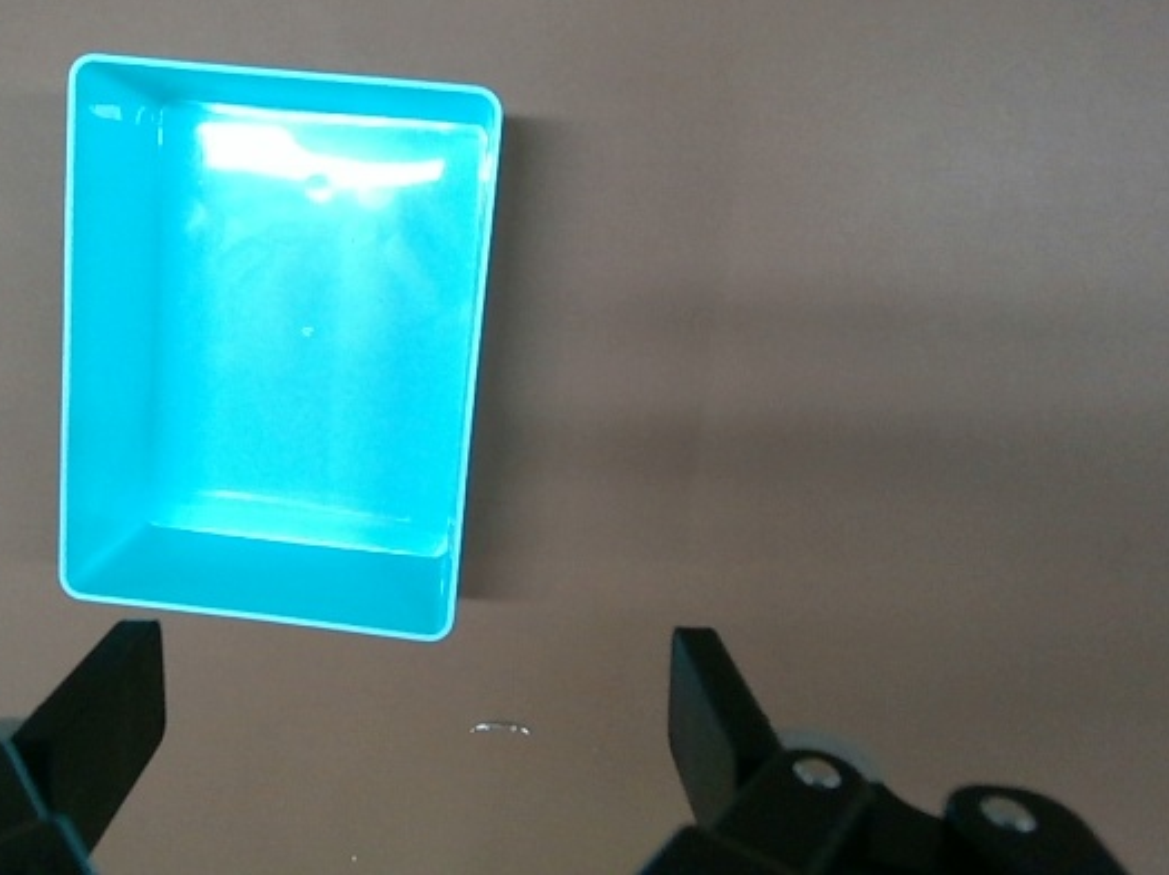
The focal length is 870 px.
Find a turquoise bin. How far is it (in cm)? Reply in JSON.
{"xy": [279, 228], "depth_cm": 58.1}
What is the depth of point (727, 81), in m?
0.55
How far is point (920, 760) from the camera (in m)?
0.62
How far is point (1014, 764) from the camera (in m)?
0.61
